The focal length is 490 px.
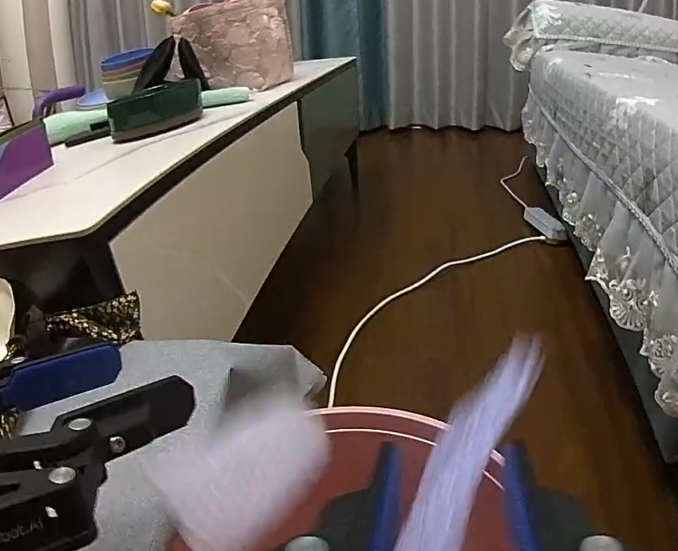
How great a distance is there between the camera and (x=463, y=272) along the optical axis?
100.0 cm

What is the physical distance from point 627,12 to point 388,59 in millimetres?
1005

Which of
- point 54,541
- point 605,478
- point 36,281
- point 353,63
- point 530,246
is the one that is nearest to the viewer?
point 54,541

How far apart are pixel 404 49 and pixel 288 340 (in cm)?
156.6

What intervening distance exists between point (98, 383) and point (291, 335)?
0.687 m

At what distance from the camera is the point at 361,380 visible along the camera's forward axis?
2.472ft

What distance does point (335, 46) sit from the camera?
1890mm

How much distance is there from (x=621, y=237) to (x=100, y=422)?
0.654 meters

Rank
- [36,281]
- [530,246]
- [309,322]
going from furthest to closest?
[530,246] → [309,322] → [36,281]

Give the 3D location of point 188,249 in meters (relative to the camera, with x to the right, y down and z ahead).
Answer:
(-0.156, -0.029, 0.489)

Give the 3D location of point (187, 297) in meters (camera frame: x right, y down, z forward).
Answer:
(-0.157, 0.019, 0.487)

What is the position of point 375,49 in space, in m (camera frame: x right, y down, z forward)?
(0.111, -0.978, 1.959)

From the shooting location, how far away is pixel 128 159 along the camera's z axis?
52.6cm

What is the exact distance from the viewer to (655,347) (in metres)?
0.466

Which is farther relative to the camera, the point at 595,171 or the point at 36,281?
the point at 595,171

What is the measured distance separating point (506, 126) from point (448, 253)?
1214 mm

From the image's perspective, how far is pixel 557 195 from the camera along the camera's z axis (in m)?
1.045

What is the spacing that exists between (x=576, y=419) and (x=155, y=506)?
582 millimetres

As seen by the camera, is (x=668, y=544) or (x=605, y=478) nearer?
(x=668, y=544)

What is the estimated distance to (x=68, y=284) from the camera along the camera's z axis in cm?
36.7

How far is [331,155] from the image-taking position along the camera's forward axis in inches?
43.38

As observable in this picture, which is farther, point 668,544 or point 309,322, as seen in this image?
point 309,322

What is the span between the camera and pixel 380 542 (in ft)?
0.247
